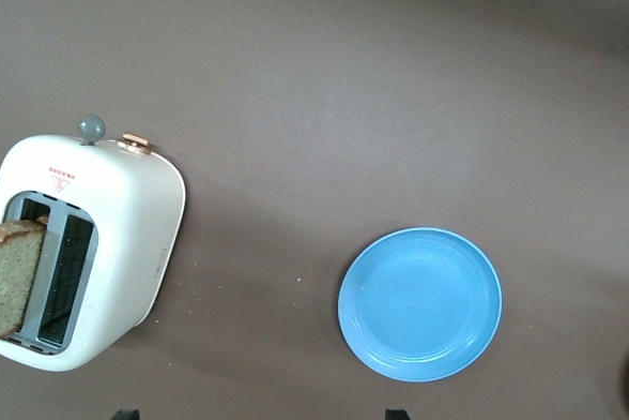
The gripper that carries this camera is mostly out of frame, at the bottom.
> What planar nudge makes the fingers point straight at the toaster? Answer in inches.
Shift 5.9 inches to the left and 4.0 inches up.
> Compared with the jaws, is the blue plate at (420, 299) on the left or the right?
Right, as far as I can tell.
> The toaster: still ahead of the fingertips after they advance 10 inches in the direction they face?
No.
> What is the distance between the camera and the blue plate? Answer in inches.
Approximately 20.8 inches.
